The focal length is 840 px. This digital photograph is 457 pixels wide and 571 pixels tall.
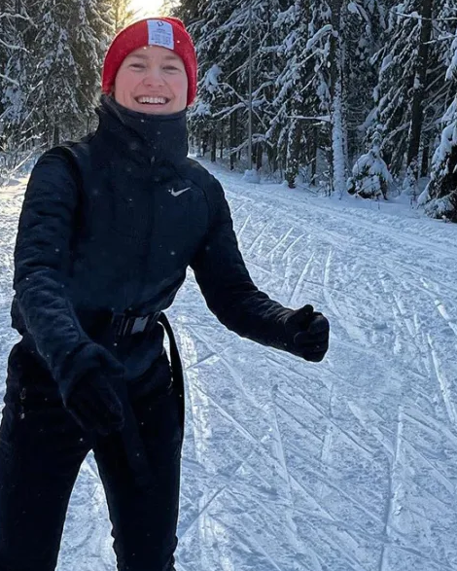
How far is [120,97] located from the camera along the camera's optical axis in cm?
211

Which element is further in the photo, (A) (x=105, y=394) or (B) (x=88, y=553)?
(B) (x=88, y=553)

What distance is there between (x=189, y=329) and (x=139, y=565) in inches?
188

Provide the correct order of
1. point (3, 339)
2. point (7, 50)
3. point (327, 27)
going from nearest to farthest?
point (3, 339) < point (327, 27) < point (7, 50)

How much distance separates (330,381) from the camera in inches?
228

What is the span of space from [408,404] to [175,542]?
134 inches

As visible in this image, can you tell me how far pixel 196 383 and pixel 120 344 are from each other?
360 cm

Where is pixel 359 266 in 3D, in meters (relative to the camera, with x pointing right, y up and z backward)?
(1.51, 0.23, -9.85)

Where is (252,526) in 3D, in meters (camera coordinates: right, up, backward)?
(0.10, -1.07, -3.78)

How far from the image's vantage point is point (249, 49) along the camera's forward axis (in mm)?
30089

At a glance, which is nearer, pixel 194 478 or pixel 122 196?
pixel 122 196

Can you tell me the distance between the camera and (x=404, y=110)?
72.8 feet

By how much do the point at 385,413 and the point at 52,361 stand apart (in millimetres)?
3830

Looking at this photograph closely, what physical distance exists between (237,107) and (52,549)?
28.2 m

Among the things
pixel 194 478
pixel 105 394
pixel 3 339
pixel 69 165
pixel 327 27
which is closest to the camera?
pixel 105 394

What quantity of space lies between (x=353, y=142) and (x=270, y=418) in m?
24.6

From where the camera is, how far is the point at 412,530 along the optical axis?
3.82 metres

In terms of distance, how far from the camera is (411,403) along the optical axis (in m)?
5.38

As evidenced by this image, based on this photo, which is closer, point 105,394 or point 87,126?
point 105,394

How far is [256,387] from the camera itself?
5.66m

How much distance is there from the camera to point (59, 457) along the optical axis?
6.62 feet

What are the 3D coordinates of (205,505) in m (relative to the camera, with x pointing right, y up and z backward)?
(-0.11, -1.02, -3.95)

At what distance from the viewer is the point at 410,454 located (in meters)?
4.62
